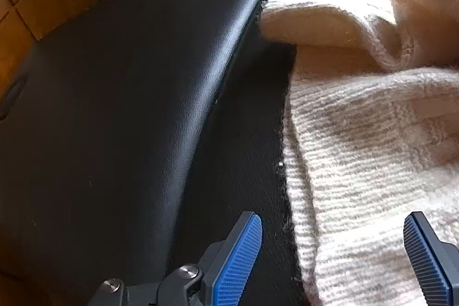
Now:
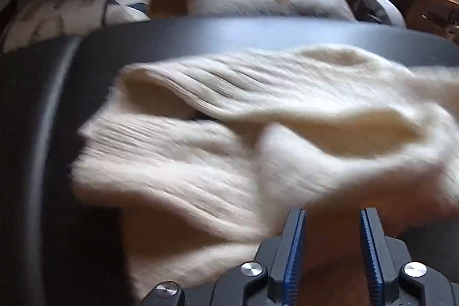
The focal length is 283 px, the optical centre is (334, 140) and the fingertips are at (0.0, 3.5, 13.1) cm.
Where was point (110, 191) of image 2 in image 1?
[298, 9]
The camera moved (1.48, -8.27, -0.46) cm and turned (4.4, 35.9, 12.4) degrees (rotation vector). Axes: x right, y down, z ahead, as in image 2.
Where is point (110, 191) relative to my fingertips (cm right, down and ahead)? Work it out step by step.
Same point in image 1: (298, 9)
Lens distortion: too large to triangulate
Depth ≈ 13.9 cm
Right of the camera ≈ -14.5 cm
Down from the camera ≈ 3.3 cm
From the fingertips = (right, down, depth) − fingertips = (-14.5, 3.3, 13.9) − (0.0, 3.5, 13.1) = (-14.5, -0.2, 0.8) cm
Between the fingers? no
